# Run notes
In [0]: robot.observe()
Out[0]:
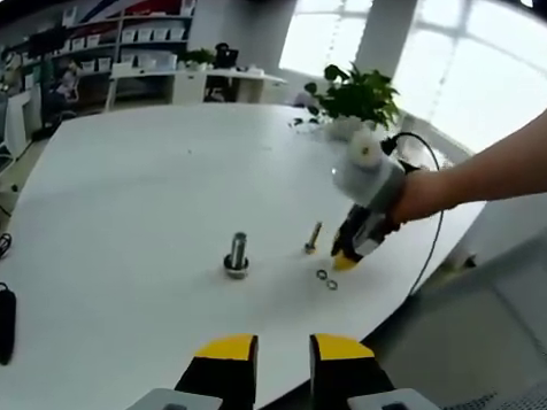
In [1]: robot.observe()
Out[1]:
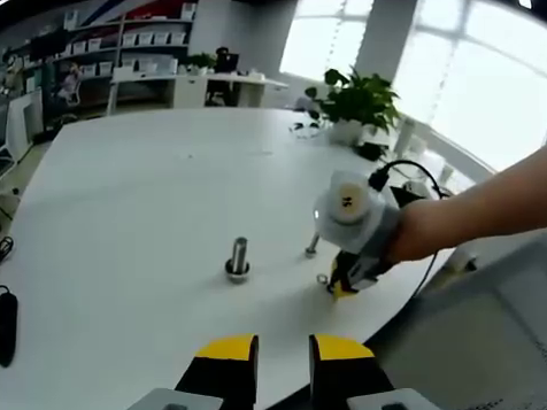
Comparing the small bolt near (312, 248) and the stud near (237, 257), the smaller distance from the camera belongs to the stud.
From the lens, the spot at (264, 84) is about three thousand one hundred sixty-one millimetres away.
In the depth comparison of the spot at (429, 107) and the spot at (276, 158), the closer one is the spot at (276, 158).
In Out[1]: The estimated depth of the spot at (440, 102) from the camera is two thousand twenty-nine millimetres.
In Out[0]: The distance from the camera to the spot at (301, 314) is two hundred ninety-nine millimetres.
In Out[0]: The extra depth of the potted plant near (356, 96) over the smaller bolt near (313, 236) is four hundred ninety-two millimetres.
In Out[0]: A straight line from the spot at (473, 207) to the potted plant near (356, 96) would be seven hundred thirty-eight millimetres long.
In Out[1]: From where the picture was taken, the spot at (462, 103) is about one thousand eight hundred thirty-four millimetres away.
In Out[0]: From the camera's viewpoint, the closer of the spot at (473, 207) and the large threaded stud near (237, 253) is the large threaded stud near (237, 253).
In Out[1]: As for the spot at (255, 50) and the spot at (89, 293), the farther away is the spot at (255, 50).
